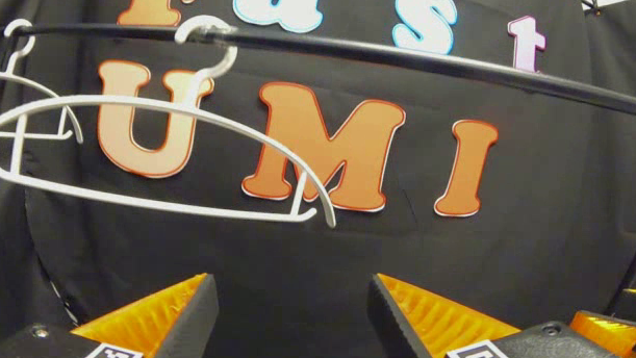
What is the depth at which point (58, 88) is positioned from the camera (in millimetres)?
624

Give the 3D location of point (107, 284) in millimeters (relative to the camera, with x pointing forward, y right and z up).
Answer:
(755, -568, -367)

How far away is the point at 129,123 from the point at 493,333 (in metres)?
0.751

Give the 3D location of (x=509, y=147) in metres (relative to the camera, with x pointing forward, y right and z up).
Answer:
(0.707, 0.463, 0.066)

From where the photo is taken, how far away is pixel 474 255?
2.463ft

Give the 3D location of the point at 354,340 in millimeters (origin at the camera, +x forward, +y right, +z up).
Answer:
(876, 112, -550)

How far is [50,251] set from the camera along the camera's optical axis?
0.693 meters

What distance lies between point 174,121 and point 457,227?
705 millimetres

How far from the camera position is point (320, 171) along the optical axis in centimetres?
70.4

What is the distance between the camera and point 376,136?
0.697 meters

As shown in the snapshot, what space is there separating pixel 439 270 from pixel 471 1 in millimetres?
764

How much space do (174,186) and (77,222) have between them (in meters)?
0.322

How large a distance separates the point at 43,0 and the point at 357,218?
3.540ft

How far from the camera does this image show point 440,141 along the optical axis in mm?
711

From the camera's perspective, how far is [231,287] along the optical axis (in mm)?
749

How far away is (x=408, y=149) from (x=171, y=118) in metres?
0.525

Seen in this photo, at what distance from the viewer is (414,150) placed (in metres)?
0.711

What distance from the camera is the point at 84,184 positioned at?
2.206ft
